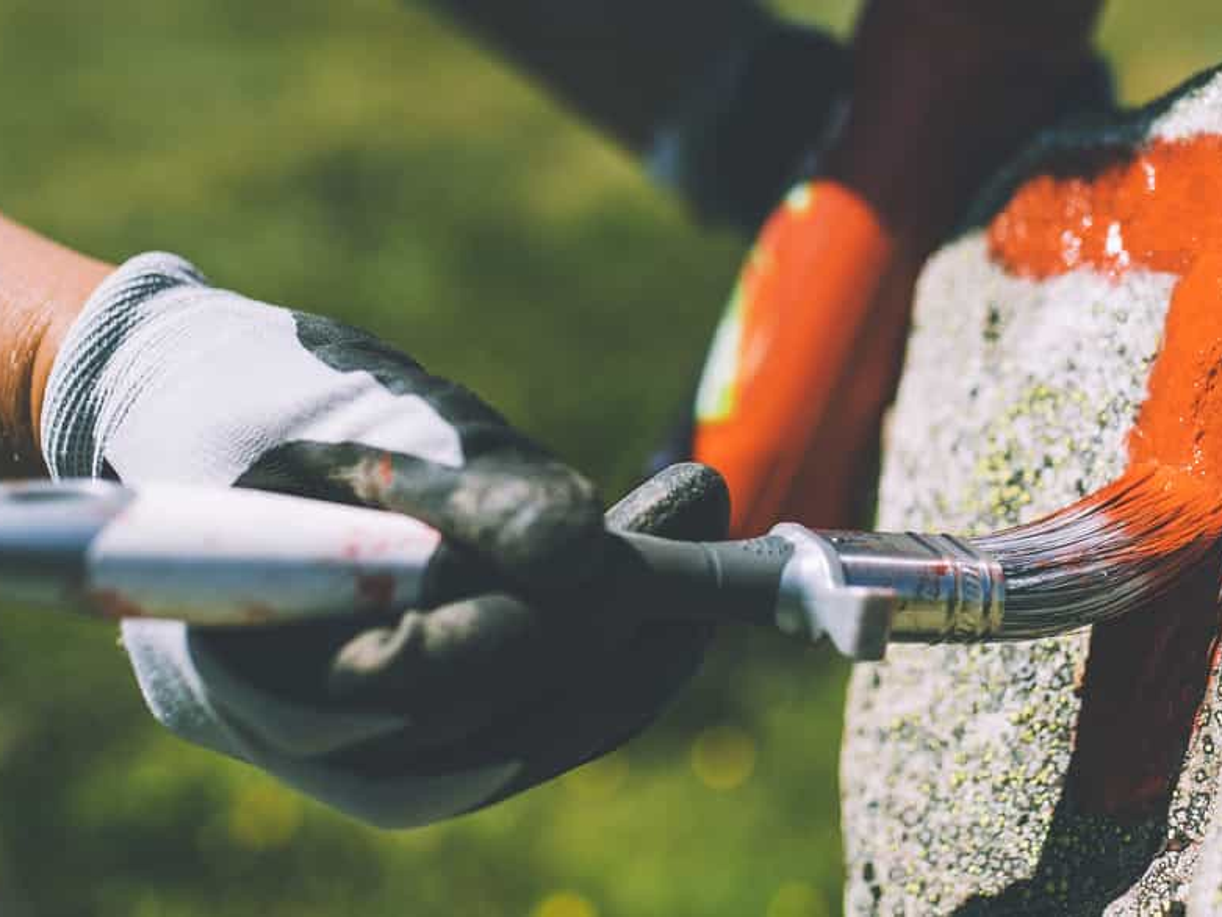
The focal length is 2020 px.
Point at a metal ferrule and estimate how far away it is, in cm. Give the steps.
Location: (925, 582)
Endpoints: (820, 534), (1002, 618)
Apparent size = sqrt((1002 - 820)**2 + (618 - 534)**2) = 200 px
Physical size ~ 3.5 cm
Distance from the camera = focal length * physical size / apparent size = 2020 * 3.5 / 200 = 35.4 cm
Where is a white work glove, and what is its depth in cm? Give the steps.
Location: (398, 457)
Endpoints: (74, 321), (620, 742)
Apparent size = sqrt((620 - 74)**2 + (742 - 321)**2) = 689 px
Physical size ~ 11.9 cm
Distance from the camera = focal length * physical size / apparent size = 2020 * 11.9 / 689 = 34.9 cm
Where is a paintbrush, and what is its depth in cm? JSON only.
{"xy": [424, 573], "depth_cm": 32.6}
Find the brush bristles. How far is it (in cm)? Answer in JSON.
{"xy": [1108, 551], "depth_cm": 37.6}
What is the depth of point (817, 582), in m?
0.343
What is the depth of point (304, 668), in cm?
33.1
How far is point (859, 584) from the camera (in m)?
0.344
